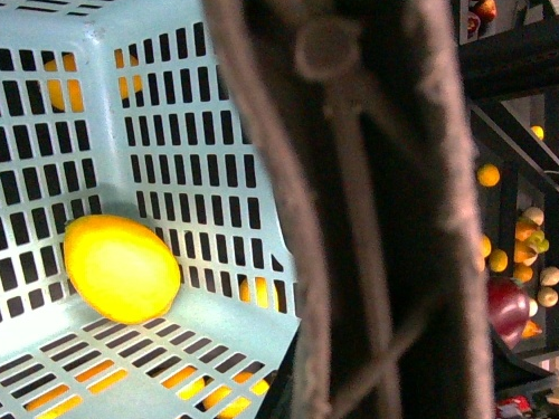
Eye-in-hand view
The point at (265,353) and the point at (125,416): which of them is farther from the lens? Tell me briefly.
Answer: My answer is the point at (265,353).
Determine the distance from the point at (149,164) to the point at (15,344). Tell me briefly.
Answer: Approximately 15.0 centimetres.
Estimate how far from the lens the point at (224,227) is. Tell me briefly.
Answer: It's roughly 30.1 centimetres from the lens.
What depth does the camera see the point at (15,344) at? Tell me briefly.
Answer: About 29.3 centimetres from the camera.
How far does the point at (16,213) lie from the point of view of this shot? Tell me briefly.
Answer: I'd estimate 29.0 centimetres.
Distance from the point at (125,416) to the point at (16,213)? Tell me briefly.
Answer: Approximately 14.9 centimetres.
Checking: how far is the point at (224,227) from the point at (155,81)? Tell me briefly.
Answer: It's about 10.7 centimetres.
